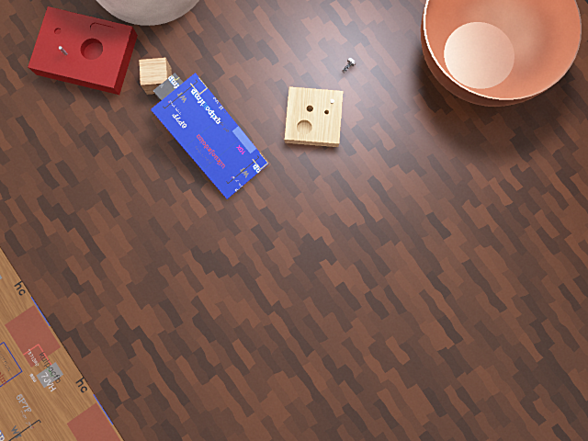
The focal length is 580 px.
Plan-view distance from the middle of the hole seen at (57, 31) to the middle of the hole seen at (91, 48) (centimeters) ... 6.2 cm
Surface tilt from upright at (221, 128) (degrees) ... 68°
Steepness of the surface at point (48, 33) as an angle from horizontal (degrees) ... 0°
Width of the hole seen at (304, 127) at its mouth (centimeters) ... 2.4 cm
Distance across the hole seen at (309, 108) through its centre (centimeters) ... 1.1 cm
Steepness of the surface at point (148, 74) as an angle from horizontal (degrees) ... 0°
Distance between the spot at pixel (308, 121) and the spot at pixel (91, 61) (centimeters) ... 35.0 cm
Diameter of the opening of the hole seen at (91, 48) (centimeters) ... 3.5 cm
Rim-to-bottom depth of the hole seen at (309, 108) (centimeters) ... 1.6 cm
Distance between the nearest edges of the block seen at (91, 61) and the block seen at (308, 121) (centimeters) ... 26.1 cm
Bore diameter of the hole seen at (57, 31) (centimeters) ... 1.1 cm
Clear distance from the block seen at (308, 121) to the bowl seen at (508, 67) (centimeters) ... 13.1 cm
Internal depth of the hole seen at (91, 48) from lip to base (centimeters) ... 1.5 cm
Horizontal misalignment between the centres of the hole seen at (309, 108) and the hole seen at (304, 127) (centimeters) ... 3.1 cm
